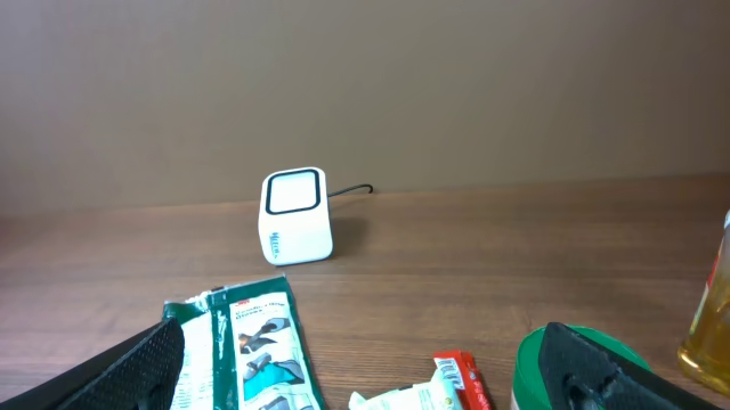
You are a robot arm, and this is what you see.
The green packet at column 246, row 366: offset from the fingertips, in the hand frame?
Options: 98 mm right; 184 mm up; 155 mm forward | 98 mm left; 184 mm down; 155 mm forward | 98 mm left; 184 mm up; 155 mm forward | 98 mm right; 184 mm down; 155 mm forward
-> 98 mm left; 184 mm down; 155 mm forward
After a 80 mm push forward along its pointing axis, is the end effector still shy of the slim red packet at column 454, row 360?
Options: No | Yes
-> Yes
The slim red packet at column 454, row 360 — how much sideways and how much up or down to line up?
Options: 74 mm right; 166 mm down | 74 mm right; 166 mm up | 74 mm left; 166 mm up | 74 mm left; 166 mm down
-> 74 mm right; 166 mm down
